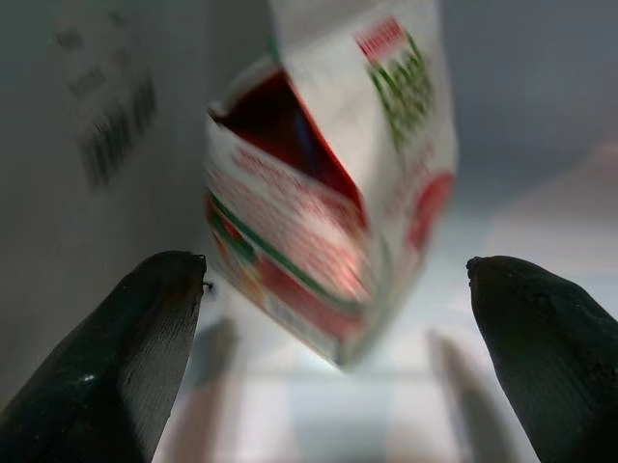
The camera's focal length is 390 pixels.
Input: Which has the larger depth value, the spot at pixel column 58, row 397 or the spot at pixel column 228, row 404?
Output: spot at pixel column 228, row 404
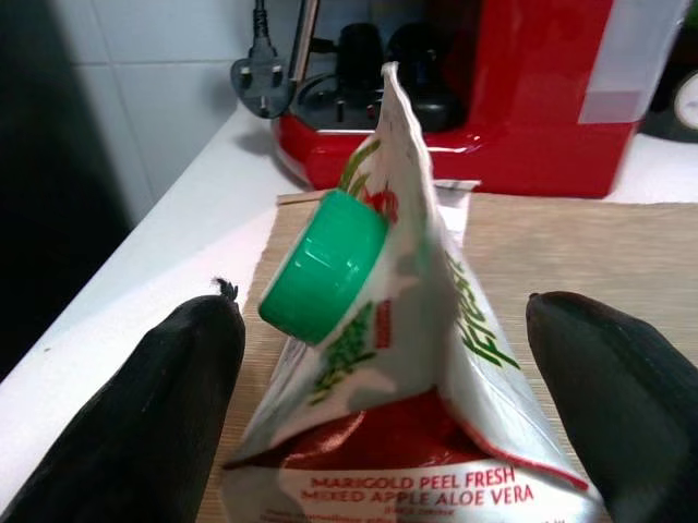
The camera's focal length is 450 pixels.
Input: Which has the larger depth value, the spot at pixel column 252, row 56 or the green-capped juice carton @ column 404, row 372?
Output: spot at pixel column 252, row 56
